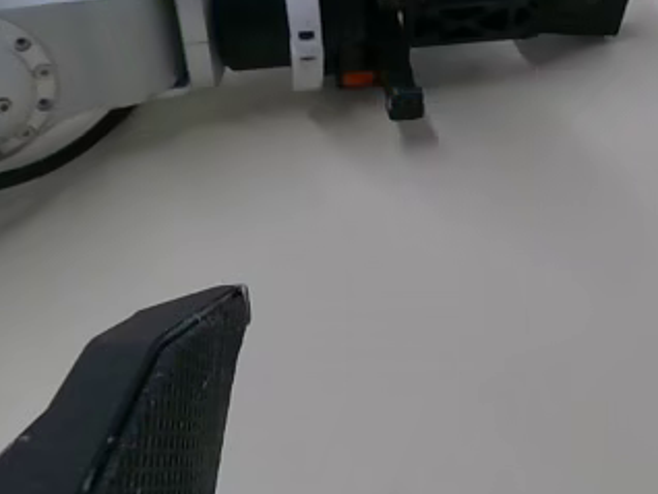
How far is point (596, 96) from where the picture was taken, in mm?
Looks like 290 millimeters.

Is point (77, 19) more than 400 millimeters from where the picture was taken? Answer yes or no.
No

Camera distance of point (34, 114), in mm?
It's 275 millimeters away.

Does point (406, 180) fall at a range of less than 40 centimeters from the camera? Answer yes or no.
Yes

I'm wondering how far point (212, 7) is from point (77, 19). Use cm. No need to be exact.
Approximately 4 centimeters.

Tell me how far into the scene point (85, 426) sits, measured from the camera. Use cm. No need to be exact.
The camera is 7 centimeters from point (85, 426).

